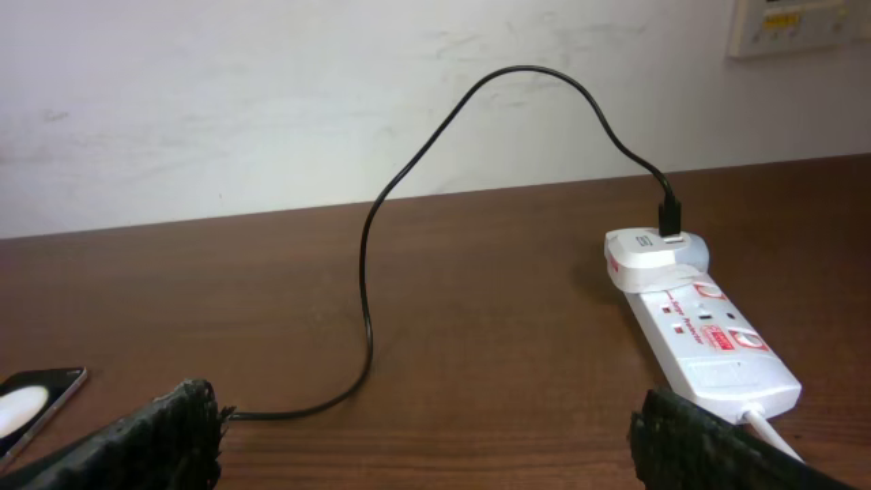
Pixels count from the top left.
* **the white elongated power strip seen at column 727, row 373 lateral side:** right
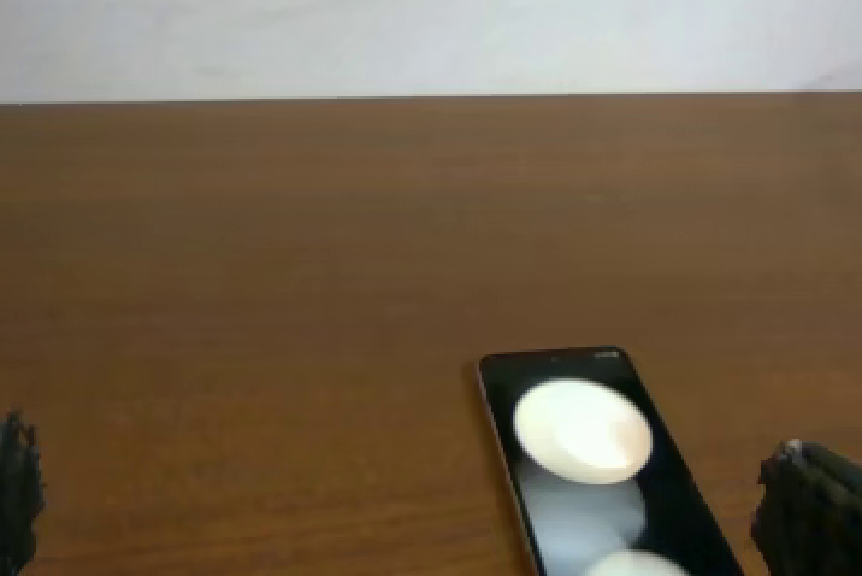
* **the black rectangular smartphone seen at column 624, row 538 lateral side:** right
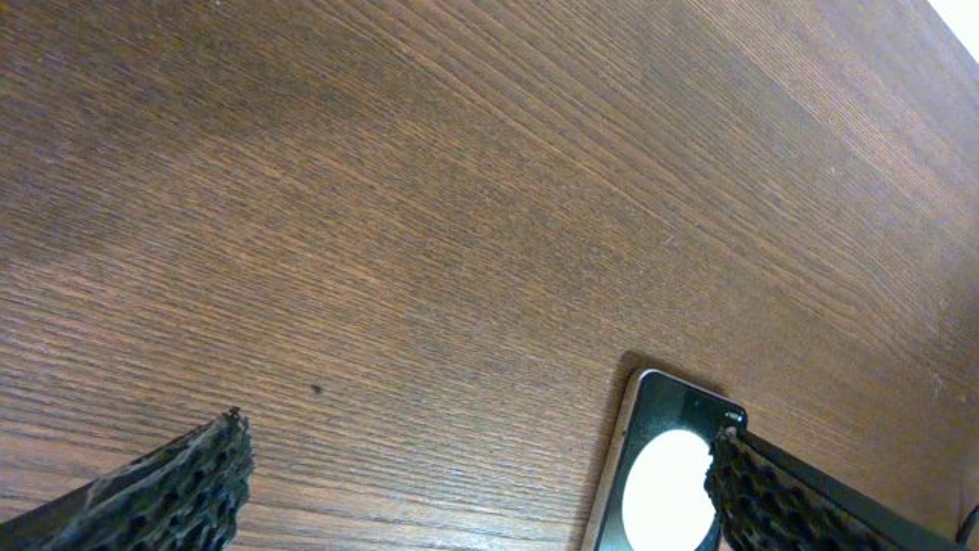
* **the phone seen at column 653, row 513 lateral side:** right
